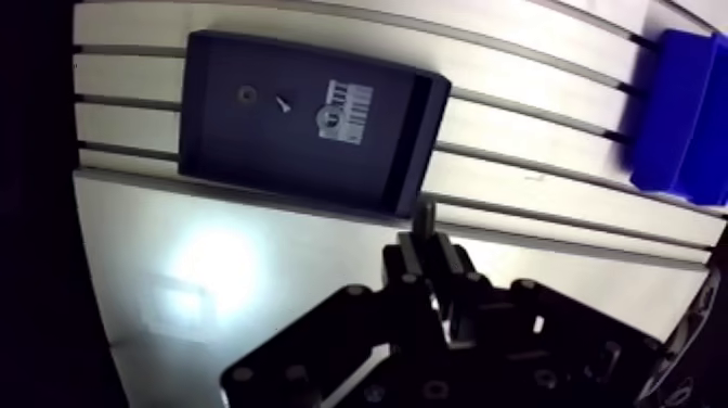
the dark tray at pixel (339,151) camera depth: 35.6 centimeters
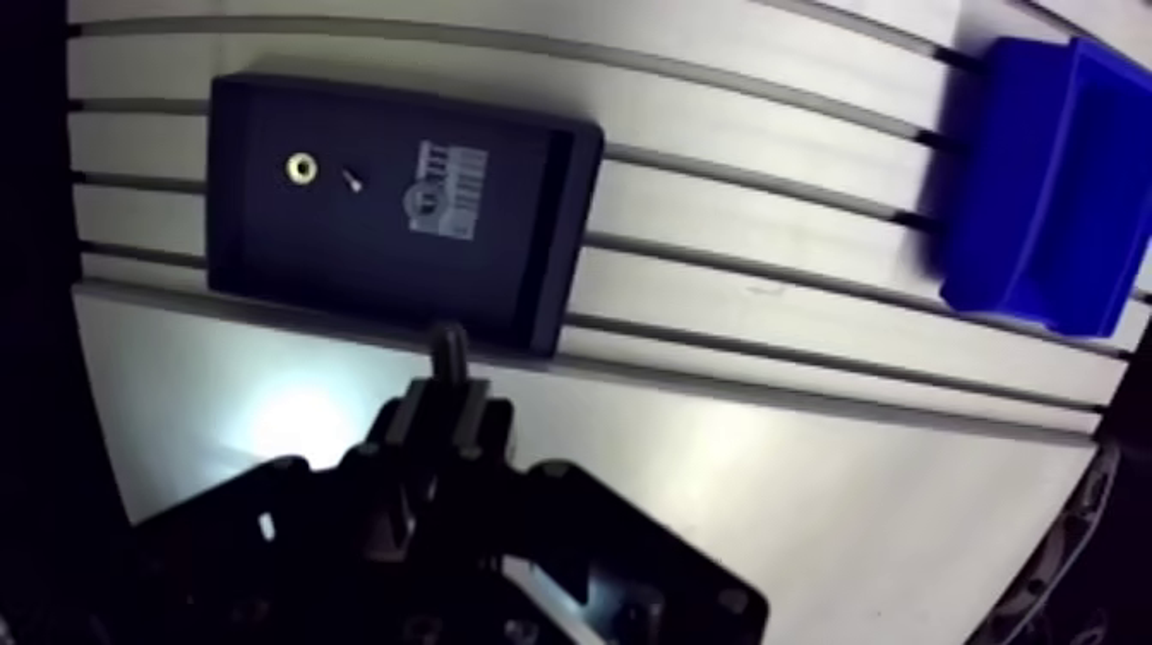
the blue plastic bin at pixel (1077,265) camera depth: 31.9 centimeters
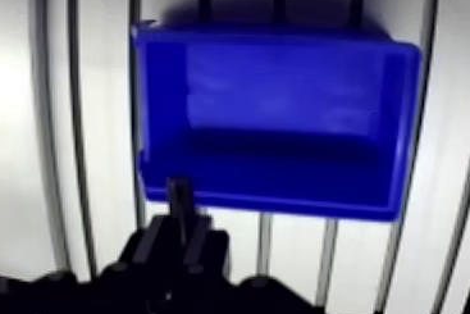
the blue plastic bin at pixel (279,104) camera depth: 33.5 centimeters
